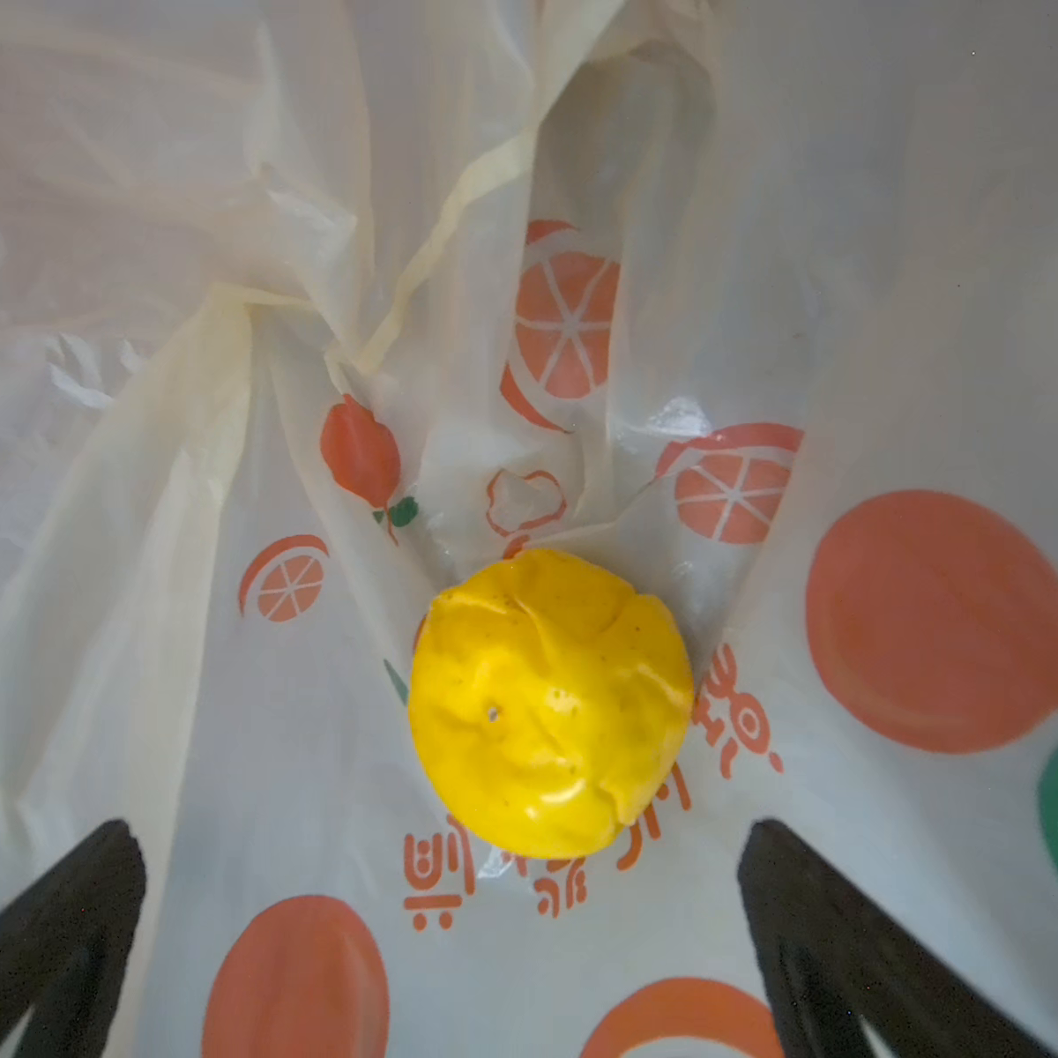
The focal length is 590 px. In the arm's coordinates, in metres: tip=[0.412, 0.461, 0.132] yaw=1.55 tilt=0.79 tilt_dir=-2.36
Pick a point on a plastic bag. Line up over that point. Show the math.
Plastic bag: at (859, 270)
Where the gripper would land: (566, 762)
Error right in the image ~ 0.057 m
Error up in the image ~ 0.112 m
Image right, in the arm's axes = (cos(yaw), sin(yaw)) = (cos(1.55), sin(1.55)) = (0.021, 1.000)
Image up, in the arm's axes = (-sin(yaw), cos(yaw)) = (-1.000, 0.021)
Move = error right * image right + error up * image up = 0.057 * (0.021, 1.000) + 0.112 * (-1.000, 0.021) = (-0.111, 0.059) m
Goal = tip + move = (0.412, 0.461) + (-0.111, 0.059) = (0.301, 0.520) m
Distance to move = sqrt((-0.111)**2 + 0.059**2) = 0.126 m
Lined up already (within 0.02 m)? 0.126 >= 0.02, so no
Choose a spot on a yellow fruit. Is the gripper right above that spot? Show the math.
Yellow fruit: at (553, 670)
Where the gripper would land: (566, 762)
Error right in the image ~ -0.003 m
Error up in the image ~ 0.018 m
Image right, in the arm's axes = (cos(yaw), sin(yaw)) = (cos(1.55), sin(1.55)) = (0.021, 1.000)
Image up, in the arm's axes = (-sin(yaw), cos(yaw)) = (-1.000, 0.021)
Move = error right * image right + error up * image up = -0.003 * (0.021, 1.000) + 0.018 * (-1.000, 0.021) = (-0.018, -0.003) m
Goal = tip + move = (0.412, 0.461) + (-0.018, -0.003) = (0.394, 0.458) m
Distance to move = sqrt((-0.018)**2 + (-0.003)**2) = 0.018 m
Lined up (within 0.02 m)? 0.018 < 0.02, so yes
